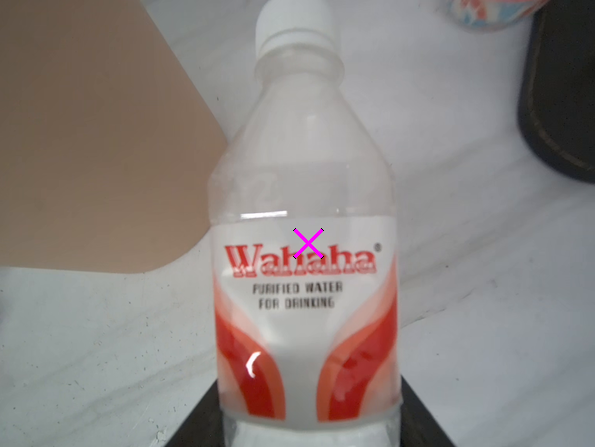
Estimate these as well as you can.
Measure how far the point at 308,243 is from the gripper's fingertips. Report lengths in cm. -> Looks like 5.8 cm.
